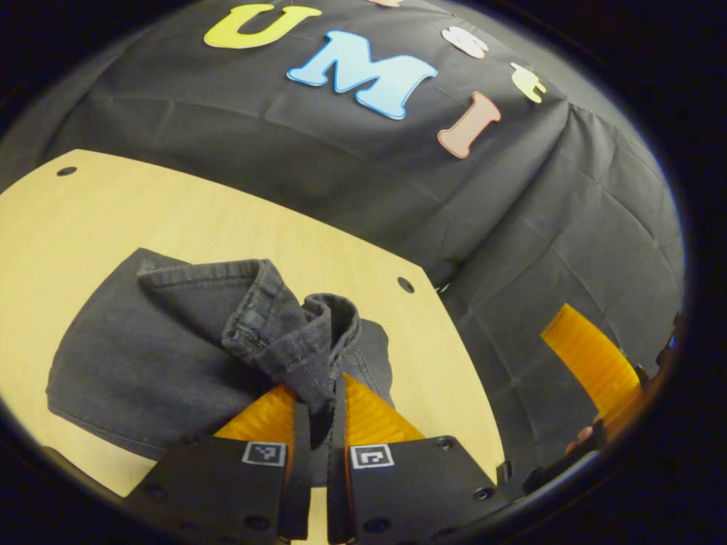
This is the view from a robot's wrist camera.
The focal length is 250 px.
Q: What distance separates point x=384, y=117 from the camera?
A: From the lens, point x=384, y=117 is about 22.4 inches away.
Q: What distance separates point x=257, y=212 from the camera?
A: From the lens, point x=257, y=212 is about 19.9 inches away.
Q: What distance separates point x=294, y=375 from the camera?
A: From the lens, point x=294, y=375 is about 4.0 inches away.
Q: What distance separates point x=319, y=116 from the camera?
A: From the lens, point x=319, y=116 is about 20.5 inches away.
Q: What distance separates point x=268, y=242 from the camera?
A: From the lens, point x=268, y=242 is about 17.3 inches away.
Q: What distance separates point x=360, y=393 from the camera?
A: From the lens, point x=360, y=393 is about 4.4 inches away.
